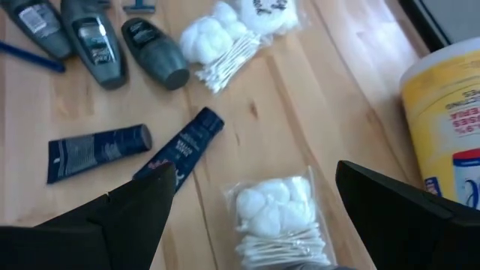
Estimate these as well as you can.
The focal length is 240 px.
[request] Determine if the dark tube near column 79, row 153 is positioned left of the end effector.
[reply] yes
[request] Distance and direction, both horizontal and vertical, from the gripper's aim to the white packet near column 274, row 207?
[reply] right by 2.2 cm, down by 8.8 cm
[request] If the gripper moves 6.8 cm in the direction it points, is it still short of the dark tube near column 79, row 153, or not?
[reply] yes
